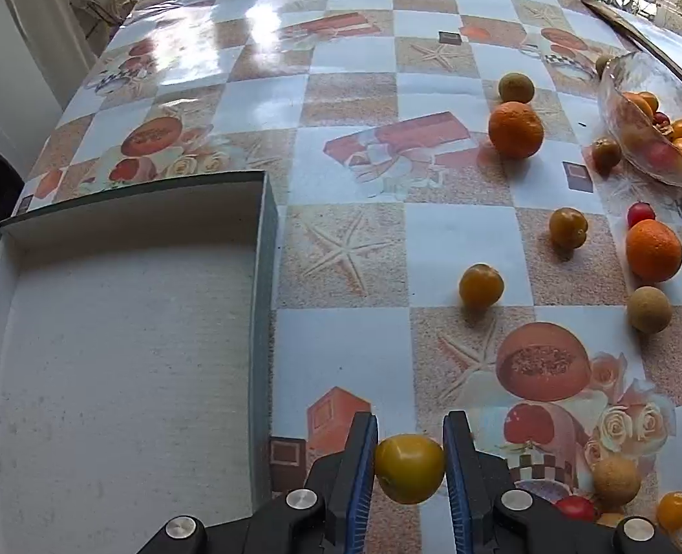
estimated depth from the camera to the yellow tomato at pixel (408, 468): 3.8 inches
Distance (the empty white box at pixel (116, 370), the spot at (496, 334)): 7.8 inches
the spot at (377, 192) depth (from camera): 8.8 inches
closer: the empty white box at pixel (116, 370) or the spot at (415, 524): the spot at (415, 524)
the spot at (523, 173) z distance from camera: 8.9 inches
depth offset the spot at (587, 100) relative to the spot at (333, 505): 7.4 inches
